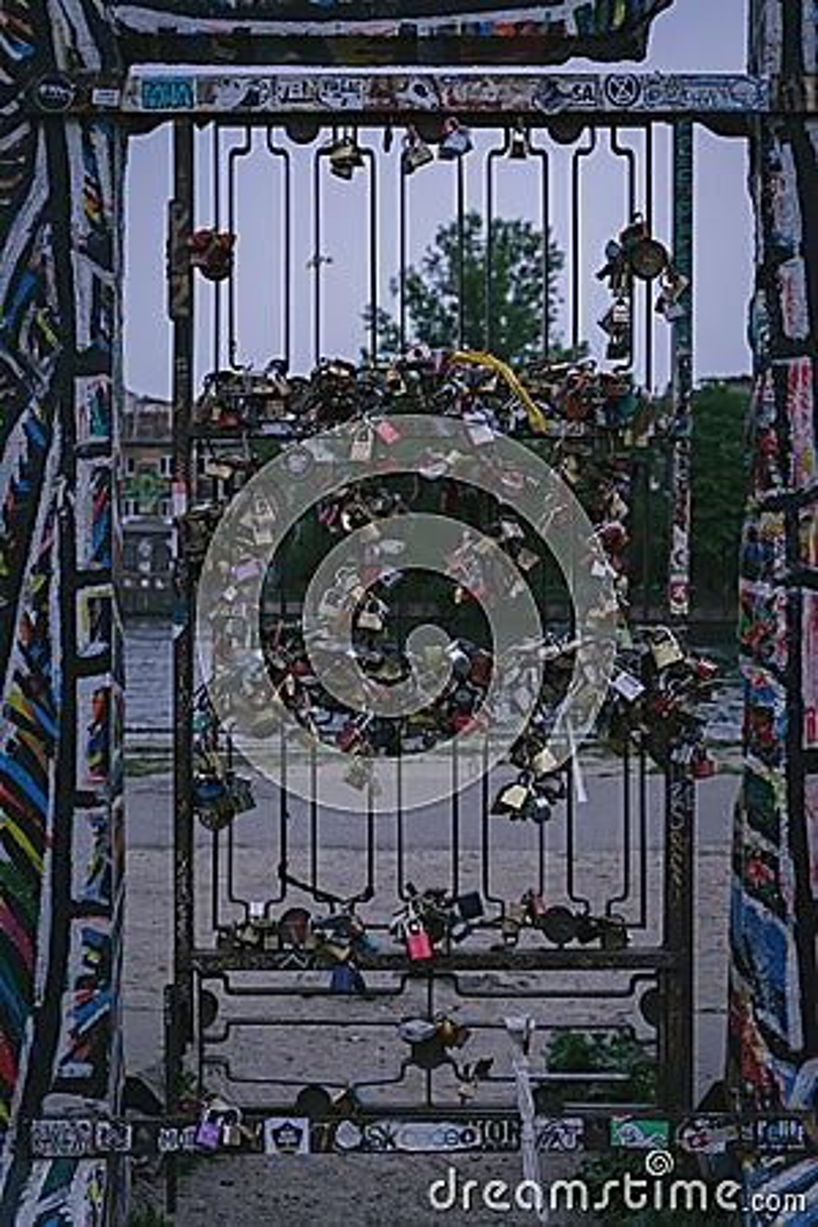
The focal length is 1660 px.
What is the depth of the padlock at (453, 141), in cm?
356.4
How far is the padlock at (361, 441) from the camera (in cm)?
366.4
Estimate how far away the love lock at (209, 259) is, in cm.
363.9
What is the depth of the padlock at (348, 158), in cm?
365.2
